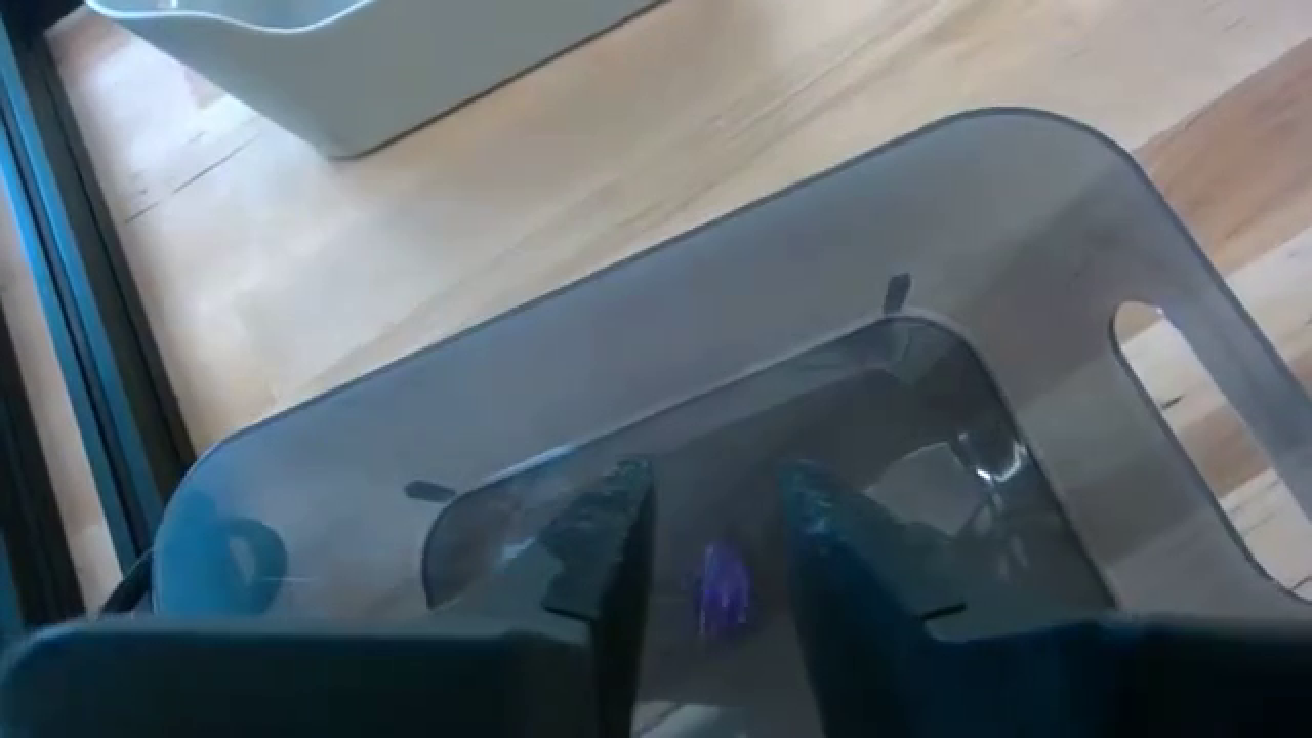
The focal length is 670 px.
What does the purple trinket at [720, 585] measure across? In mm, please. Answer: About 14 mm across.
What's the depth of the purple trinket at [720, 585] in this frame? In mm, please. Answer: That's 181 mm.
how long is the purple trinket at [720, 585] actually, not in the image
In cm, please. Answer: I make the purple trinket at [720, 585] about 2.5 cm.
